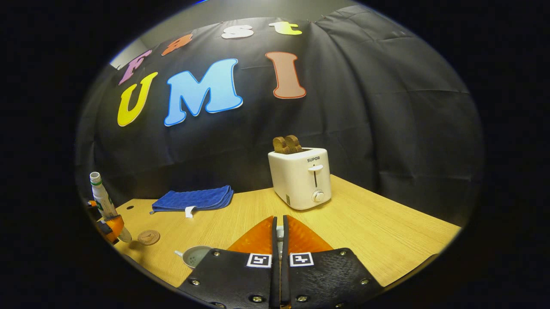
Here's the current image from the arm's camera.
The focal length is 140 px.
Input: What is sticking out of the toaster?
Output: Something brown that looks like bread is sticking out of the top of the toaster.
Input: What's the camera depth reading for point (325, 235) (inches)?
Output: 7.9
Input: How much distance separates the camera from the white toaster at (300, 177) (inches)?
Output: 11.7
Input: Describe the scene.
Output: A wide-angle view shows a light wooden table with a white toaster, a folded blue cloth and a few small items on it. Behind it hangs a dark cloth with large colourful letters. A black and orange gripper with printed square markers reaches in from the bottom.
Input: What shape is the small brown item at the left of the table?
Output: Round and flat, like a disc.
Input: hey which is further back, the wooden table at (378, 227) or the folded blue towel at (191, 200)
Output: folded blue towel
